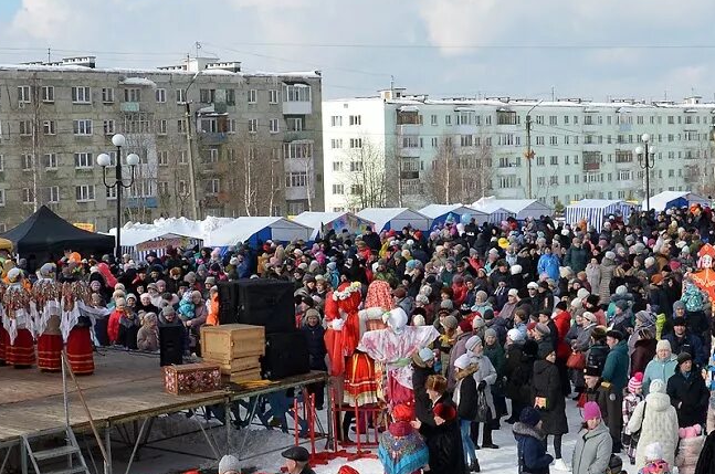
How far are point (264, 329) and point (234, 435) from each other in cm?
240

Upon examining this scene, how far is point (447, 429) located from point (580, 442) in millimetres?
1754

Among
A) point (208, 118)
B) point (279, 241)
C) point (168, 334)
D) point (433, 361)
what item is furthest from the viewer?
point (208, 118)

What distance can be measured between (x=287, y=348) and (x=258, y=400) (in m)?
1.78

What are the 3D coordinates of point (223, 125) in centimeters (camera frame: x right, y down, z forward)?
(-765, -650, 7294)

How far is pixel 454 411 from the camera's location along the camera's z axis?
11.2 metres

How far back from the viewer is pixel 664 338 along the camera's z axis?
12938 mm

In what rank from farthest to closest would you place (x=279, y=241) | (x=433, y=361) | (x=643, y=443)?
(x=279, y=241)
(x=433, y=361)
(x=643, y=443)

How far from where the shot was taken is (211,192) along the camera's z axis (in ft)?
239

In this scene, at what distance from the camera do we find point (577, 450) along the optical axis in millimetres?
9942

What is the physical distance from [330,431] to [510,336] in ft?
8.06

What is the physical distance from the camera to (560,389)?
12.9 metres

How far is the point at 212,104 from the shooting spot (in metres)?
73.3

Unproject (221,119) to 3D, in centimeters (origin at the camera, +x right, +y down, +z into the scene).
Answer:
(-776, -680, 7277)

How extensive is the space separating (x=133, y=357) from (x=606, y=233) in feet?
50.7

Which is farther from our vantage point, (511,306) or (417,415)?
(511,306)

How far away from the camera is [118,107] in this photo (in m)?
69.6

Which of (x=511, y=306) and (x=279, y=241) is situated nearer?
(x=511, y=306)

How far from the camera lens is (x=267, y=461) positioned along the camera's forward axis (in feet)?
48.9

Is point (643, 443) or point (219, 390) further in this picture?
point (219, 390)

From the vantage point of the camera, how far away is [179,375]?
45.2 ft

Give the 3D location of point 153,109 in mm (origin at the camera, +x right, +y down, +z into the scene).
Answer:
(-11326, -7137, 70953)

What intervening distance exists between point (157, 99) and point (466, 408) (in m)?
60.6
